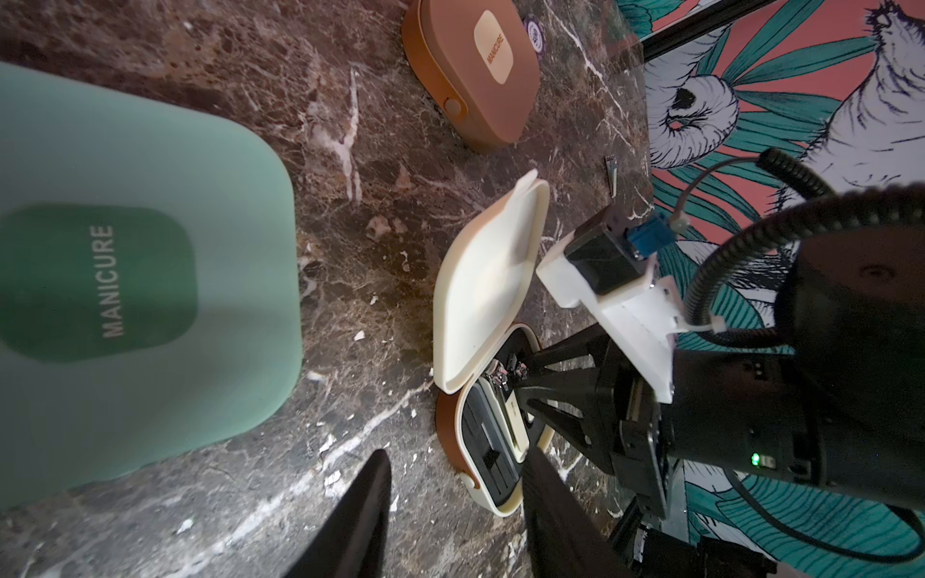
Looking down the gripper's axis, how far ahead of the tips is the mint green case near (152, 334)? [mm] Along where the gripper points, the separation between its tips and the mint green case near (152, 334) is 19 mm.
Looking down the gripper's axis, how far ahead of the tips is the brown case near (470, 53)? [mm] Along where the gripper points, the separation between its tips and the brown case near (470, 53) is 192 mm.
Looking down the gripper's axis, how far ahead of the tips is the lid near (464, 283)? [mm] Along where the gripper points, the separation between its tips and the lid near (464, 283) is 65 mm.
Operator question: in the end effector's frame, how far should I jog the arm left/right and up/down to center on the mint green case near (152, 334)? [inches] The sideways and vertical offset from the gripper's axis to the mint green case near (152, 334) is 3.6 in to the left and 1.2 in up.
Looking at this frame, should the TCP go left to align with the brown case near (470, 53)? No
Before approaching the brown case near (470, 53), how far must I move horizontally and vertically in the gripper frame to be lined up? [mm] The sideways and vertical offset from the gripper's axis to the brown case near (470, 53) is 11 mm to the right and 117 mm up.
